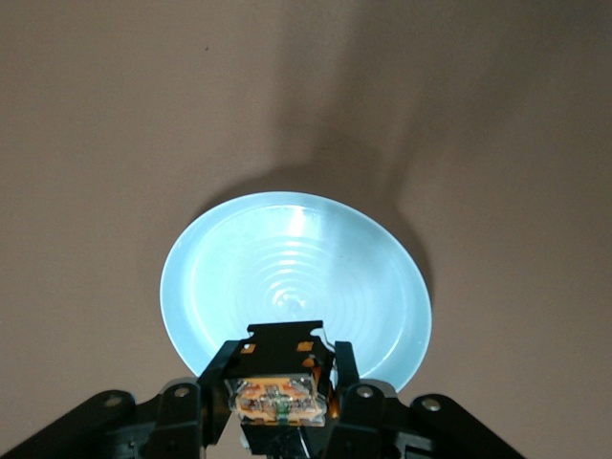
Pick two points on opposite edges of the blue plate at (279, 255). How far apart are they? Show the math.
Physical size ≈ 17.7 cm
Edge pixels: (162, 276), (428, 298)
Size in the image = √((428 - 162)² + (298 - 276)²) = 267 px
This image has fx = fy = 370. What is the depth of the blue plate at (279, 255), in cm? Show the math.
Distance from the camera = focal length × physical size / size in the image = 370 × 17.7 / 267 = 24.5 cm
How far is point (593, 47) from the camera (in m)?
0.185
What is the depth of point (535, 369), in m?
0.262
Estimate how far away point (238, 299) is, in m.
0.267
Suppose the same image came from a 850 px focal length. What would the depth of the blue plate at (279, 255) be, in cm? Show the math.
Distance from the camera = focal length × physical size / size in the image = 850 × 17.7 / 267 = 56.3 cm
